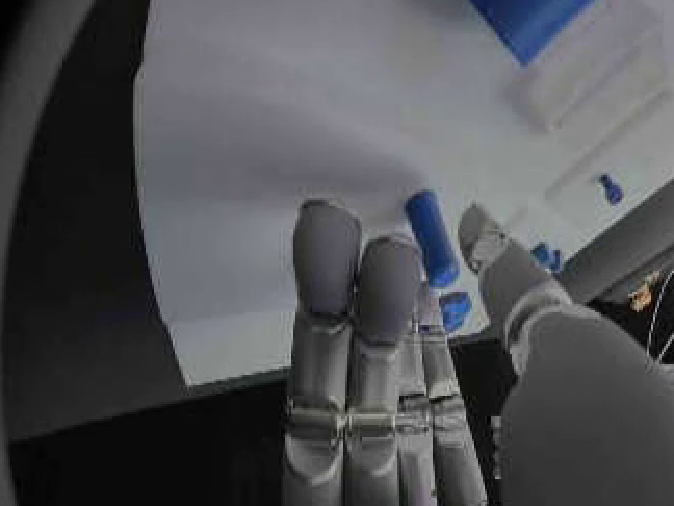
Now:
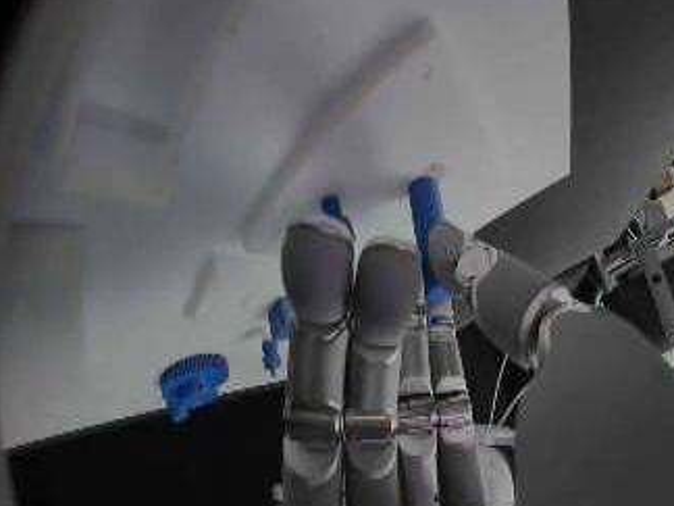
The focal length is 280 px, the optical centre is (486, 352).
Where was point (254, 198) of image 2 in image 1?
[568, 169]
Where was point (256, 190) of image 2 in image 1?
[572, 164]
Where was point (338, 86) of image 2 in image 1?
[630, 115]
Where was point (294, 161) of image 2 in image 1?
[597, 150]
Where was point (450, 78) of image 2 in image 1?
[667, 111]
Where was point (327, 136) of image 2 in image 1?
[615, 139]
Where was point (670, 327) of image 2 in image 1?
out of view
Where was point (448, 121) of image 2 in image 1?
[660, 132]
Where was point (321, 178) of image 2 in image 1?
[602, 161]
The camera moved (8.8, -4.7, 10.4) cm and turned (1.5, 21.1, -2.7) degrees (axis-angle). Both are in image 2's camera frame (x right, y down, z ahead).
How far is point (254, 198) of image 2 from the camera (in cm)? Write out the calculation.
Match in image 1: (568, 169)
Lens distortion: too large to triangulate
Estimated depth ≈ 8.4 cm
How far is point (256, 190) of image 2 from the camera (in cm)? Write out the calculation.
Match in image 1: (572, 164)
Lens distortion: too large to triangulate
Estimated depth ≈ 8.1 cm
